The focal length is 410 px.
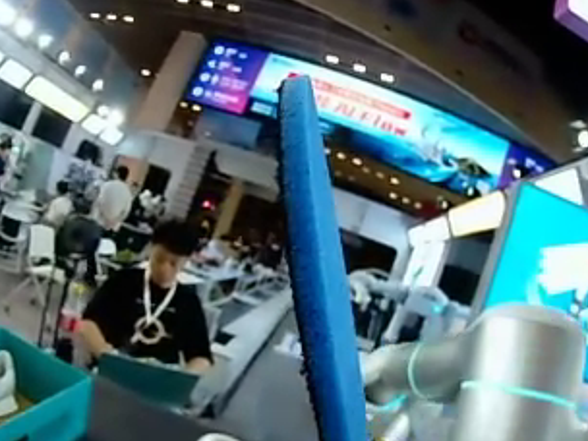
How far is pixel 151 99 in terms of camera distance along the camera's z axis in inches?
294.04

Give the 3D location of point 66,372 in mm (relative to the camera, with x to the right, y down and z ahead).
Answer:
(-513, 303, 756)

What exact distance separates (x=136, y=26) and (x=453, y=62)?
6133 millimetres

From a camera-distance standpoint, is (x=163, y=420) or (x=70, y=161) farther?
(x=70, y=161)

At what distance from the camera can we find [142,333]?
5.484 ft

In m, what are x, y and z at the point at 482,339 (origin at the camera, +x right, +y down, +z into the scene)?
(0.177, 0.110, 0.345)

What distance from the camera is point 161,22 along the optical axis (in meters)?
7.260

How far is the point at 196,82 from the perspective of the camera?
7487mm

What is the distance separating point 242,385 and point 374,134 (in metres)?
4.836

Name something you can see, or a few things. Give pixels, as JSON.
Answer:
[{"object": "insole", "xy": [322, 296]}]

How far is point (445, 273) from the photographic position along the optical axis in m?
6.024

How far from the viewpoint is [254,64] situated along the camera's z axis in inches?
289.54

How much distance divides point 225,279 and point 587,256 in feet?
13.749

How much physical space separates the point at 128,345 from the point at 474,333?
160.8cm

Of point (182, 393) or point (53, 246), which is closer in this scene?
point (182, 393)

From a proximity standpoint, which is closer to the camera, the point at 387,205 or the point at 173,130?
the point at 387,205

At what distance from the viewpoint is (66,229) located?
2.562 m

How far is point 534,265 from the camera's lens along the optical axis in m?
1.339
